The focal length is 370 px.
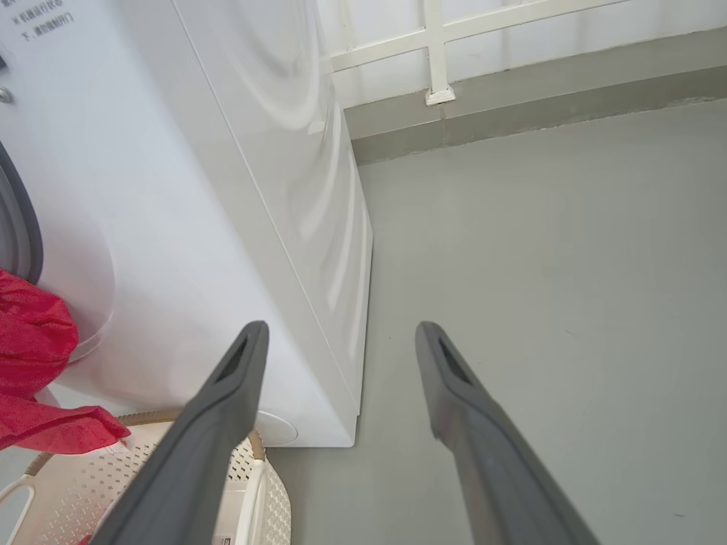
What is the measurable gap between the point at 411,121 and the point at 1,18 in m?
0.718

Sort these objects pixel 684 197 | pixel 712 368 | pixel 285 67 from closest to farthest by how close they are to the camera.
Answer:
pixel 285 67 < pixel 712 368 < pixel 684 197

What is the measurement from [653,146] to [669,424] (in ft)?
1.553

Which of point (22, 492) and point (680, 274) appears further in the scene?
point (680, 274)

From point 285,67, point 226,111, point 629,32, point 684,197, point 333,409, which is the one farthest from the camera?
point 629,32

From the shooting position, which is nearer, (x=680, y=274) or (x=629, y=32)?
(x=680, y=274)

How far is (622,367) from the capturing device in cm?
40.4

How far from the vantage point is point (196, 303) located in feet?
0.775

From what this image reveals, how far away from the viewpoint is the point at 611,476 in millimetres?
342

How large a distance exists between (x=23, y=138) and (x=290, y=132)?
0.571 feet

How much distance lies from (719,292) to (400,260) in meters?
0.376

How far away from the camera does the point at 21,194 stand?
0.200 m

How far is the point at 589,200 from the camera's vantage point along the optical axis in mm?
577

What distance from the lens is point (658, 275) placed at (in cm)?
46.5

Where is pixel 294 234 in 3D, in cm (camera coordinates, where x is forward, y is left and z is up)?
(28.1, 5.3, 3.0)

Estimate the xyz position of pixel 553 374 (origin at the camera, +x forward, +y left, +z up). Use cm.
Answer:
(41.7, -20.3, -10.9)

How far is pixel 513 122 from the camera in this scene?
0.738m

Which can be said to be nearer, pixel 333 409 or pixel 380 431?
pixel 333 409

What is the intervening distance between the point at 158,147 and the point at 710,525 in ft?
1.548

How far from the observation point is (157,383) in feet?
1.038

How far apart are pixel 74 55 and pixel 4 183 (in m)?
0.117

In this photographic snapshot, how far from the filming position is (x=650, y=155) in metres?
0.612

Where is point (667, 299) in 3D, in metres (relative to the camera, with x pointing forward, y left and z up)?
(0.442, -0.343, -0.030)
